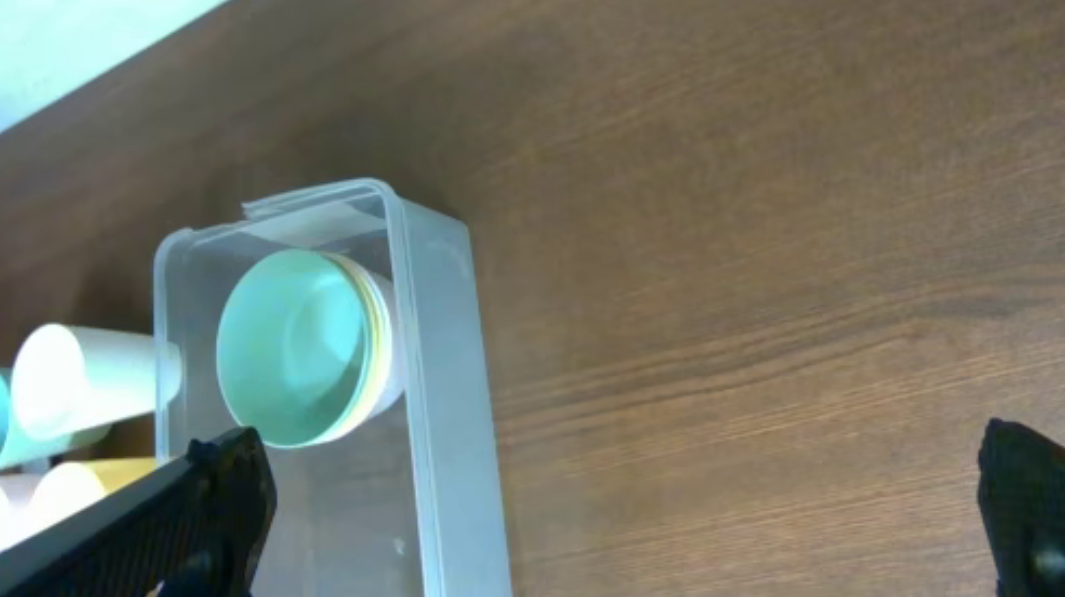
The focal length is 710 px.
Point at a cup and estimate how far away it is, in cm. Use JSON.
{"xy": [83, 366], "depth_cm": 48.1}
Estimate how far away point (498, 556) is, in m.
0.414
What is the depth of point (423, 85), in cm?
51.2
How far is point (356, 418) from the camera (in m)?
0.416
